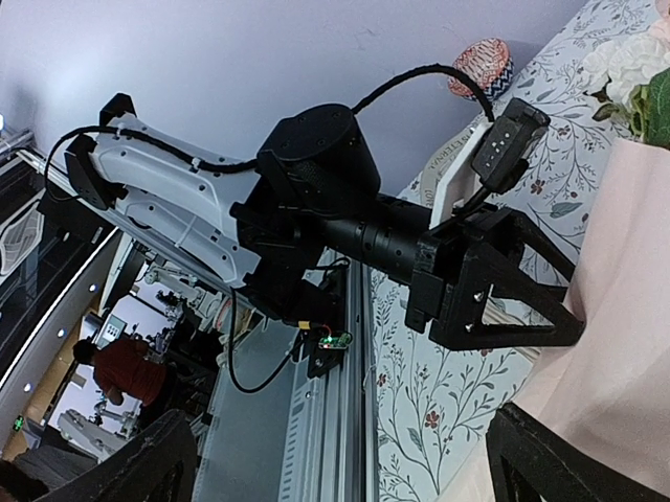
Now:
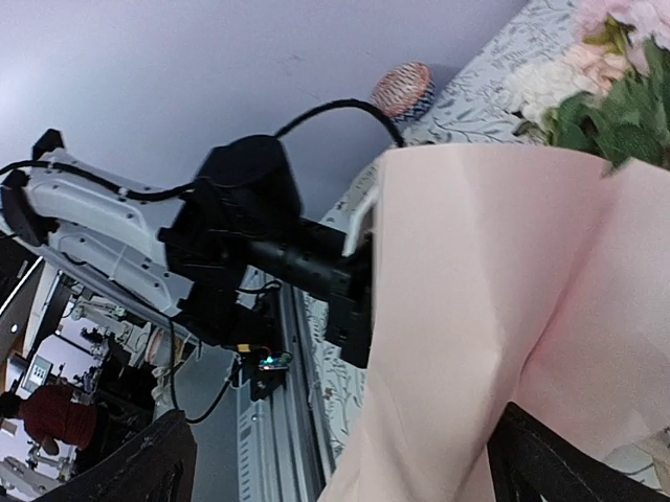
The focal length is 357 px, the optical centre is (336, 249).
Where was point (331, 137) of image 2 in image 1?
[407, 114]
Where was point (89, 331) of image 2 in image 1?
[165, 293]
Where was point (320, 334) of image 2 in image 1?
[383, 317]
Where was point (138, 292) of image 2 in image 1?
[205, 262]
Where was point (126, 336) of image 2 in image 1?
[198, 301]
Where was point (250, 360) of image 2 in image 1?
[312, 336]
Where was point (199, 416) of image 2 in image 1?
[256, 386]
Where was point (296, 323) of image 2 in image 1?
[361, 303]
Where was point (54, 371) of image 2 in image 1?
[128, 330]
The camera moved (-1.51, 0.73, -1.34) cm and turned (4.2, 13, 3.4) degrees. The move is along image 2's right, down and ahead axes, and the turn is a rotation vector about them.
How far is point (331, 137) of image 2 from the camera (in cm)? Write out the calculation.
Same point in image 1: (407, 114)
Lens distortion: too large to triangulate
Estimated depth ≈ 60.4 cm
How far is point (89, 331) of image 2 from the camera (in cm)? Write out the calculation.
Same point in image 1: (165, 293)
Lens distortion: too large to triangulate
Estimated depth ≈ 295.6 cm
